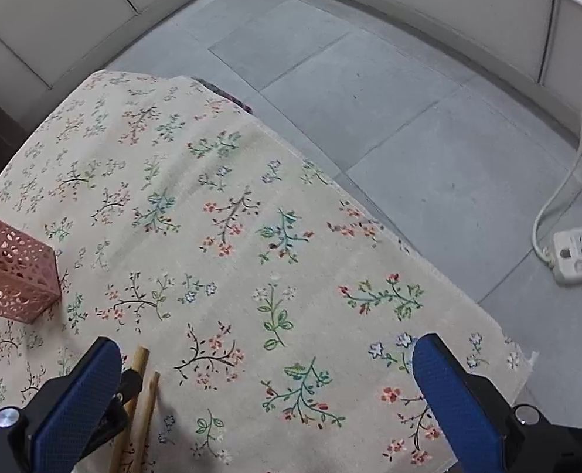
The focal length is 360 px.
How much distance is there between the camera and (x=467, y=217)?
493mm

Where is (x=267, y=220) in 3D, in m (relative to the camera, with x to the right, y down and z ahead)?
(-0.018, -0.012, 0.273)

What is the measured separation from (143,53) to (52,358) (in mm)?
1062

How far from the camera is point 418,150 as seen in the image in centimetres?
56.3

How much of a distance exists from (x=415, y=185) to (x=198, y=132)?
0.35 m

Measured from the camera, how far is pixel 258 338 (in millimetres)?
239

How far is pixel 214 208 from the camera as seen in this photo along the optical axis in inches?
11.69

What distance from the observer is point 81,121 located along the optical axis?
0.43m

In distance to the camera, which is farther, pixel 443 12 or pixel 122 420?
pixel 443 12

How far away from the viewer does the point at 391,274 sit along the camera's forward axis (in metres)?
0.23

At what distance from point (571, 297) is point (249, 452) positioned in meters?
0.47

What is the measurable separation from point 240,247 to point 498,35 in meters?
0.54

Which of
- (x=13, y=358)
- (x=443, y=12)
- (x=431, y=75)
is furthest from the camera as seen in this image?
(x=431, y=75)

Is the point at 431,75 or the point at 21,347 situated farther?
the point at 431,75

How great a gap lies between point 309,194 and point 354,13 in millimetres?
741

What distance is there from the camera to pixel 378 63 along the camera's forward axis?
2.208 ft

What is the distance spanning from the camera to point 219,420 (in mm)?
221

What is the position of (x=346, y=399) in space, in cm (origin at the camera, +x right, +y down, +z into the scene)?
(3.5, 9.9, 20.4)

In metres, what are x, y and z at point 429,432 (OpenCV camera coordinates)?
(0.083, 0.114, 0.179)

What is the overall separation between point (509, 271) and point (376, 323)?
339 millimetres

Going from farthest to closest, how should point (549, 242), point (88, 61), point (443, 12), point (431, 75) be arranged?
point (88, 61)
point (431, 75)
point (443, 12)
point (549, 242)

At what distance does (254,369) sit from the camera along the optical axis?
23.0cm

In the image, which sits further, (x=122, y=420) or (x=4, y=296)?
(x=4, y=296)
